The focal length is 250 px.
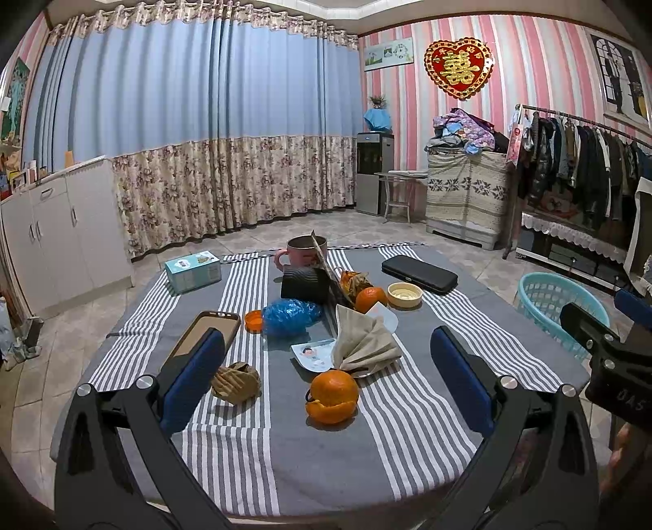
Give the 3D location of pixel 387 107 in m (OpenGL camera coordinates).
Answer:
(0.800, 1.961, -2.751)

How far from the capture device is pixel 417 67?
2230mm

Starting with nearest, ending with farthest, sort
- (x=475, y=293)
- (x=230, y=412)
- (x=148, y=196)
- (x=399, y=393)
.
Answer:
1. (x=230, y=412)
2. (x=399, y=393)
3. (x=475, y=293)
4. (x=148, y=196)

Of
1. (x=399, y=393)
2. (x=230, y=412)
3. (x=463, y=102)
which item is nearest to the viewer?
(x=230, y=412)

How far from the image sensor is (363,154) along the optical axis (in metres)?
2.953

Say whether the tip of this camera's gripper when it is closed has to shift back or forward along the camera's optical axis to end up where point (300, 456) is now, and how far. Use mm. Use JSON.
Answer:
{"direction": "forward", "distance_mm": 37}

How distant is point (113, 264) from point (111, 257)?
2.29 inches

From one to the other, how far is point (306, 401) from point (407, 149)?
3127 mm

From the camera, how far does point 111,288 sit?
51.98 inches

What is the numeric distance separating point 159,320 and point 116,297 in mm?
1483

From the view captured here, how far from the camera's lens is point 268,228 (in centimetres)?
259.7

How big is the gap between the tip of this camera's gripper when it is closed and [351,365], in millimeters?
151

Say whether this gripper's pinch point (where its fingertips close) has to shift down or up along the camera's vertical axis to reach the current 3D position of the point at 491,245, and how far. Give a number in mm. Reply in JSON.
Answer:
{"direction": "up", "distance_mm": 161}

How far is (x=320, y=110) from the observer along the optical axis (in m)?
2.658

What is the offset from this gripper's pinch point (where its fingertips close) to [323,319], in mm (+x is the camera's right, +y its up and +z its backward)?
(-3, -57, -250)

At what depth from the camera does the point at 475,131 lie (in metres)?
1.770

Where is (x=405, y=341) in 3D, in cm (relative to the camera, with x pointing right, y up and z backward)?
(11.0, -11.3, -32.5)

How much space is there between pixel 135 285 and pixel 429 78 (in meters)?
3.534

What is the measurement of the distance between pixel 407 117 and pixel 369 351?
3127 millimetres

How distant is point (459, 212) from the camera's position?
206.5 cm

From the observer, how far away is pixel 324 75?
2.503 meters

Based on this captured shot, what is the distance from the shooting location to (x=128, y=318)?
34.6 cm

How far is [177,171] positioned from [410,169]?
101.81 inches

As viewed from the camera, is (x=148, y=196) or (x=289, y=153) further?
(x=289, y=153)

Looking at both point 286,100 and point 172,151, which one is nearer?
point 172,151

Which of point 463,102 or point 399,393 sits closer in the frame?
point 399,393

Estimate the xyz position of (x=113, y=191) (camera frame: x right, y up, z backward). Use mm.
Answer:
(-1583, 511, -1330)
